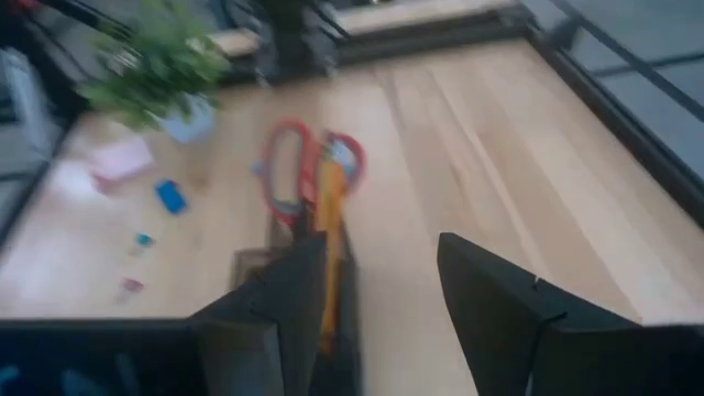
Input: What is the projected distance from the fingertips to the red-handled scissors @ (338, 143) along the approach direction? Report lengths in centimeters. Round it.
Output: 15 cm
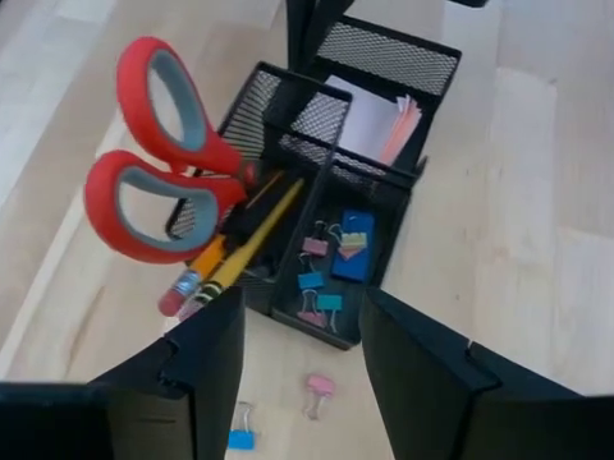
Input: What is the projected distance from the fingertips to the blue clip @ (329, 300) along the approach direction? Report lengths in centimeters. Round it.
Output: 14 cm
